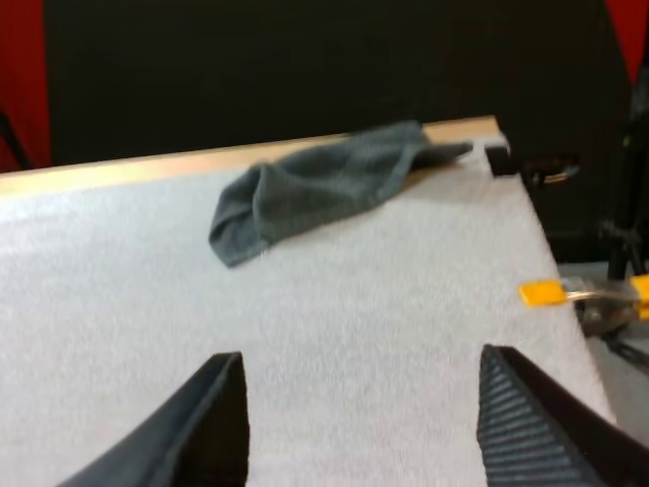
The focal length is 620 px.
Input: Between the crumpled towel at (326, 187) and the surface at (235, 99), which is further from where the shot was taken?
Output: The surface at (235, 99).
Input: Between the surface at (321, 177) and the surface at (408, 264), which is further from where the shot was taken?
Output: The surface at (321, 177).
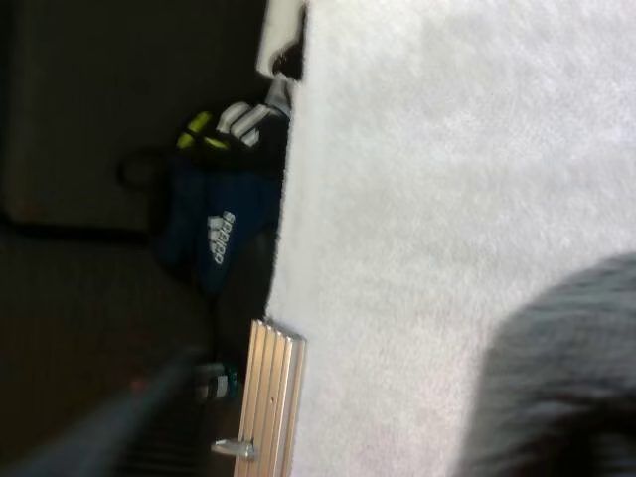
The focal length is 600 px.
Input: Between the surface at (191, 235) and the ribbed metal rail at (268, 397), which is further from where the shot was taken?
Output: The surface at (191, 235).
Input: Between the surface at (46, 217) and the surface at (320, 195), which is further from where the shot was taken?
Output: The surface at (46, 217).
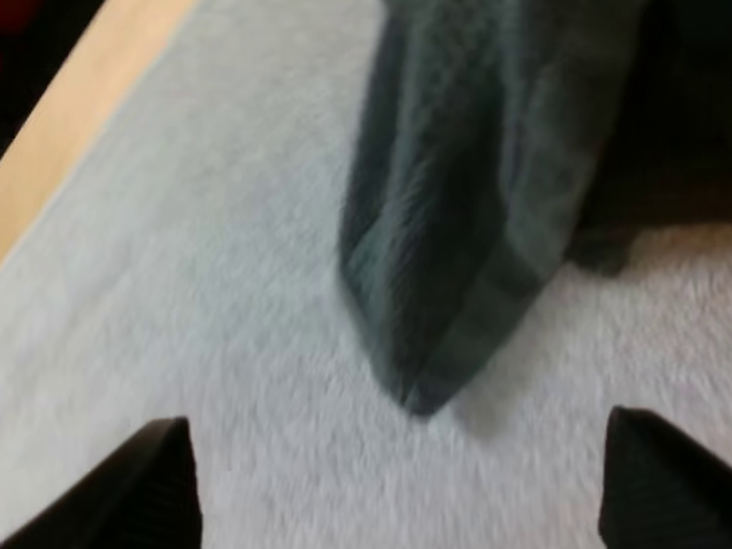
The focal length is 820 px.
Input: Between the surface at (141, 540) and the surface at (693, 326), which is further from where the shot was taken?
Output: The surface at (693, 326).
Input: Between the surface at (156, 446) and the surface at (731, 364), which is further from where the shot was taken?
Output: The surface at (731, 364).
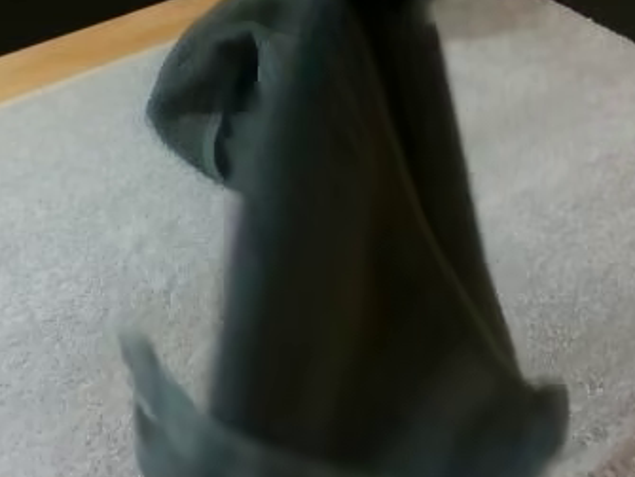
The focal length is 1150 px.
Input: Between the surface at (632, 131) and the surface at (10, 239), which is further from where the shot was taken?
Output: The surface at (632, 131).
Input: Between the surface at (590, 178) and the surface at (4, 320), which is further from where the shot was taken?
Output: The surface at (590, 178).
